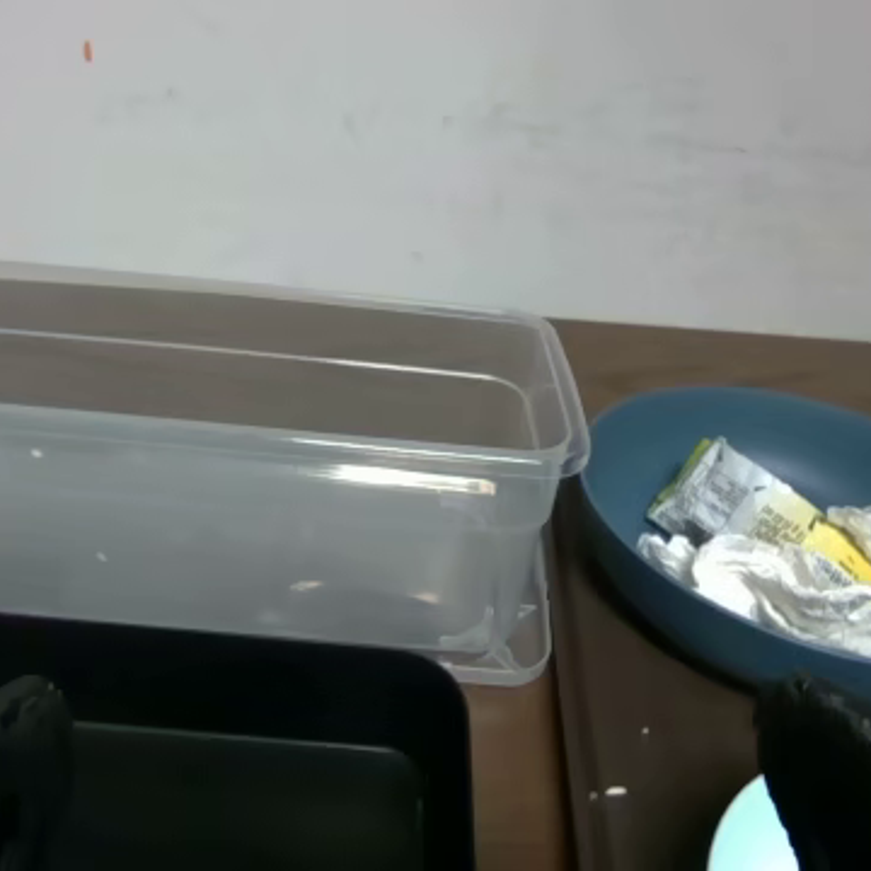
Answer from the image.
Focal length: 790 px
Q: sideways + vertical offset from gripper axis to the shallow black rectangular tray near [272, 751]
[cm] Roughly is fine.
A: 5 cm to the left; 14 cm down
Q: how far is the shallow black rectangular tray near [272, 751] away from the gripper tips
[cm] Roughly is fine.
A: around 20 cm
